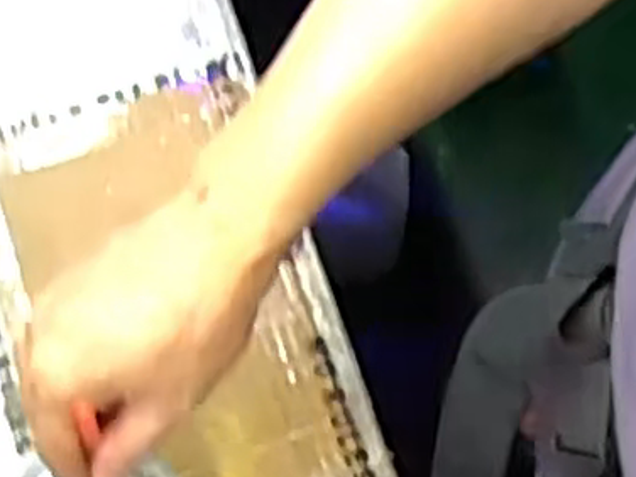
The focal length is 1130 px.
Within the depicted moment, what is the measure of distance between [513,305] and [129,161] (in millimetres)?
349

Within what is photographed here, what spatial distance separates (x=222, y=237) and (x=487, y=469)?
5.10 inches

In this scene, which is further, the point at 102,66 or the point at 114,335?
the point at 102,66

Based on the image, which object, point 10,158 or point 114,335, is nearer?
point 114,335

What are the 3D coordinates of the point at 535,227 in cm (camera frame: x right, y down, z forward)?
(26.4, -1.4, 136.8)

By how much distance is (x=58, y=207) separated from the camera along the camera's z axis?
674 millimetres

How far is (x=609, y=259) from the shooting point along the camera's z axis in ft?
1.225

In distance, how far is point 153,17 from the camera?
0.724 m

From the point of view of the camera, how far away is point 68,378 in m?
0.426

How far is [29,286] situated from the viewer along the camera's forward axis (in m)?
0.664

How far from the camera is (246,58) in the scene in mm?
715

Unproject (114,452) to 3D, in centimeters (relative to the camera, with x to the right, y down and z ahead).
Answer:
(-8.2, 8.6, 46.0)

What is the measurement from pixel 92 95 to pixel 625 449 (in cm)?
45.3

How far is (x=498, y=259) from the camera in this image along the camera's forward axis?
138.0 centimetres

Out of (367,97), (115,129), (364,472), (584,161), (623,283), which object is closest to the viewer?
(623,283)

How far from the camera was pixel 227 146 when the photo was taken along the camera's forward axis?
0.430m

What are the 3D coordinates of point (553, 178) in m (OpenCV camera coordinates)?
(0.282, -0.072, 1.349)

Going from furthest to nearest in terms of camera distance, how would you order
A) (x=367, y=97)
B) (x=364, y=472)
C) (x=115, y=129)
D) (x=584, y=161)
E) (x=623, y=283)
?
(x=584, y=161) → (x=115, y=129) → (x=364, y=472) → (x=367, y=97) → (x=623, y=283)

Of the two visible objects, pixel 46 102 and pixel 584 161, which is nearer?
pixel 46 102

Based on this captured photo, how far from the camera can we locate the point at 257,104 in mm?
430

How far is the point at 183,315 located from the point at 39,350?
0.186ft

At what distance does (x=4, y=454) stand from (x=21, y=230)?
128 millimetres

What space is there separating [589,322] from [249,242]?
12.9cm
